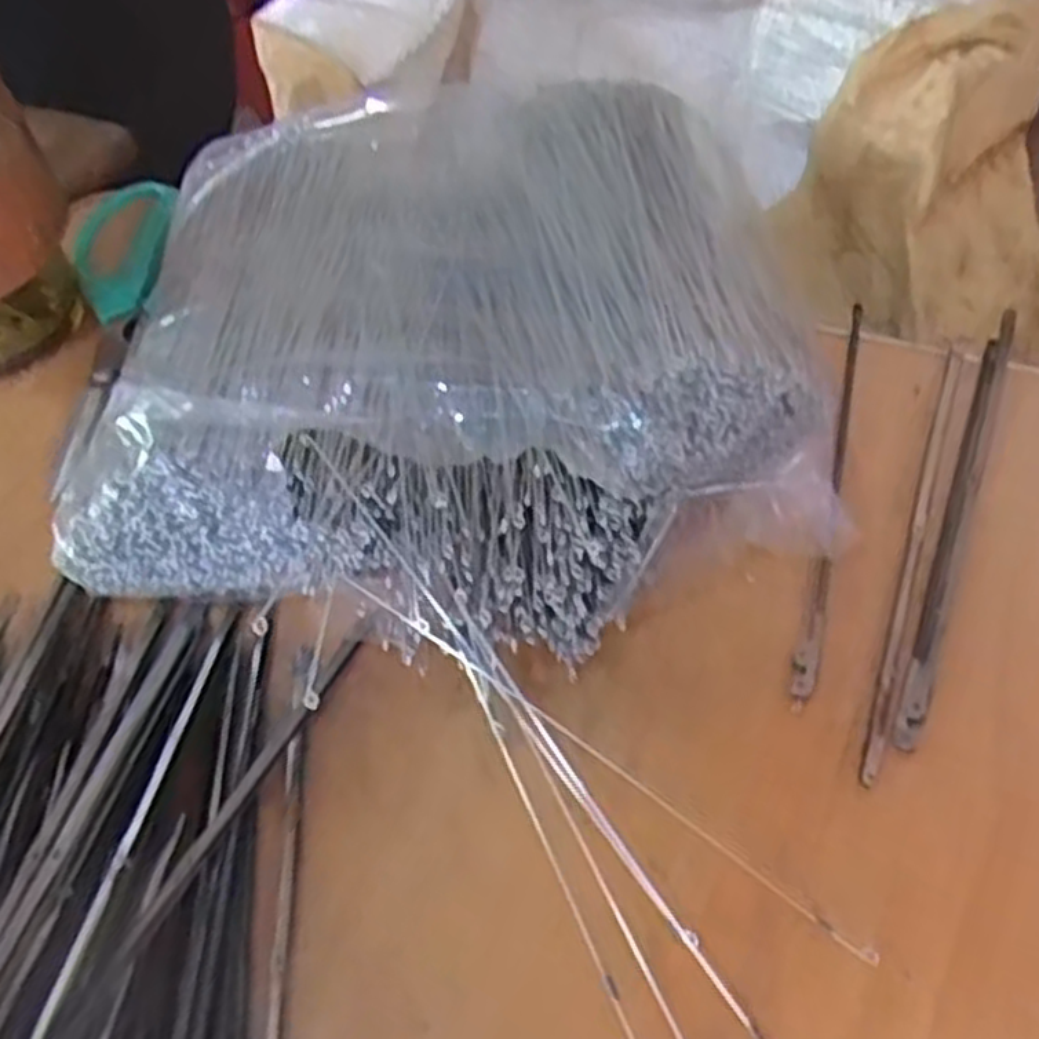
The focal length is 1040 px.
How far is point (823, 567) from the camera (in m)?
0.330
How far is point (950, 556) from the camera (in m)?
0.325
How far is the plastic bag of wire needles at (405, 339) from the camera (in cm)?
34.7
